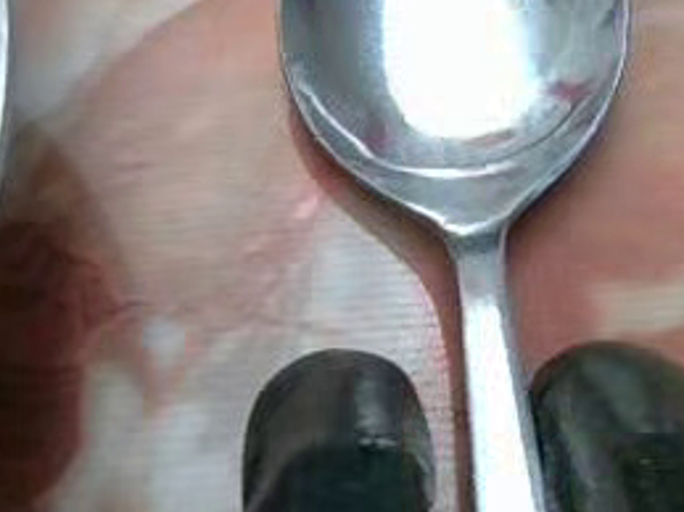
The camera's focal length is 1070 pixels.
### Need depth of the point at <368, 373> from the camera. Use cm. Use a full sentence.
In camera coordinates, the point at <368, 373> has a depth of 8.8 centimeters.

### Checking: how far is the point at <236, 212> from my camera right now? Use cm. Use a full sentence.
The distance between the lens and the point at <236, 212> is 11.9 centimeters.

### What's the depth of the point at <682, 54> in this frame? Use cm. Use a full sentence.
The camera sees the point at <682, 54> at a depth of 13.4 centimeters.

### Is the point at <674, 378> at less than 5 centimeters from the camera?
nope

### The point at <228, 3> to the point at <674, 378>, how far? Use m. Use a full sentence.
The point at <228, 3> and the point at <674, 378> sit about 0.084 meters from each other.

